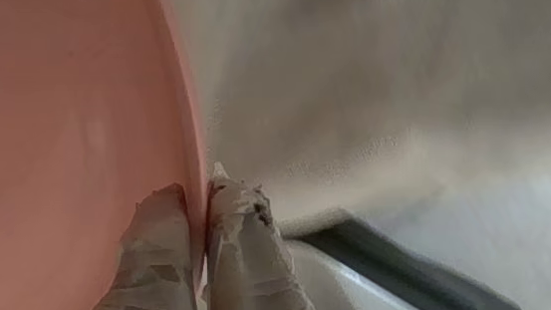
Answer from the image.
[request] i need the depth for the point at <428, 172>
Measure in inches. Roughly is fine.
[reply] 7
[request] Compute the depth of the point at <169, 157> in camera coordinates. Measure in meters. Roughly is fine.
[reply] 0.15
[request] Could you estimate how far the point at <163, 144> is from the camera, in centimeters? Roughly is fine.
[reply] 15
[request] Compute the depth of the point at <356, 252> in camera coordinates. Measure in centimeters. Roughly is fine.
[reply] 41
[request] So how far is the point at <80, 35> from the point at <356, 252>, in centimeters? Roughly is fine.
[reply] 28
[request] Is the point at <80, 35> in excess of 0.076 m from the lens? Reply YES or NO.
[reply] YES
